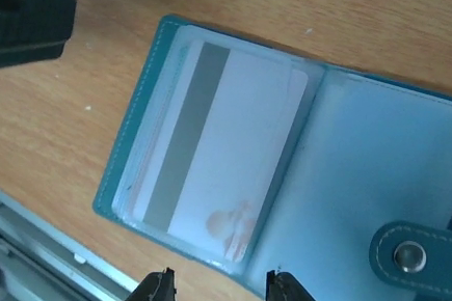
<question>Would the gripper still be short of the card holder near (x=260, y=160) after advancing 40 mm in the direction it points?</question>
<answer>yes</answer>
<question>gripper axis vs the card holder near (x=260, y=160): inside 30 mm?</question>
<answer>yes</answer>
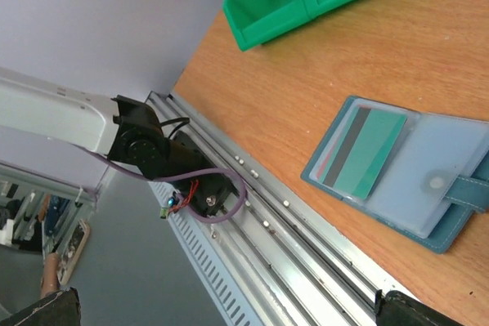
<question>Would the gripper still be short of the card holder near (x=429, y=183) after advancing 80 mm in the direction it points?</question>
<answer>yes</answer>
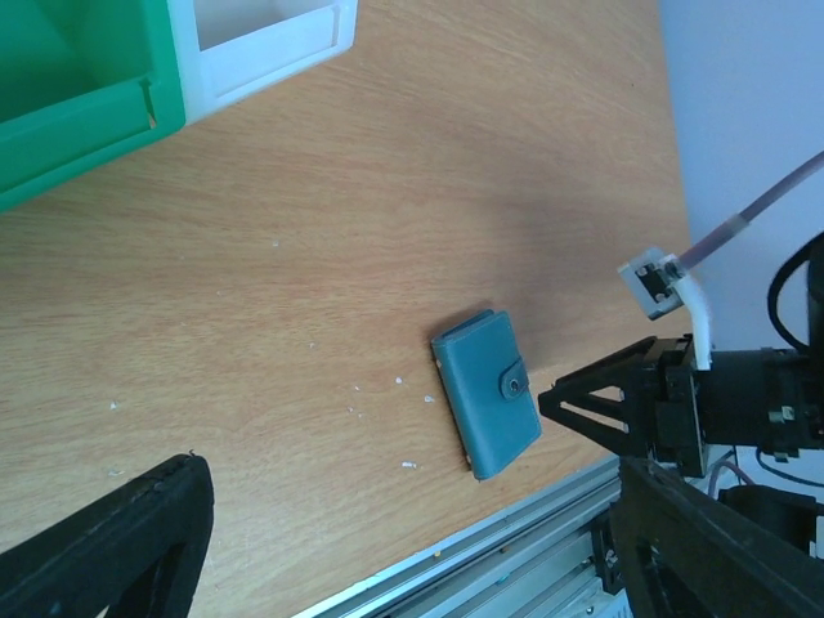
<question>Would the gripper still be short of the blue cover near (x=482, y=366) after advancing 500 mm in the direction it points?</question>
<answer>no</answer>
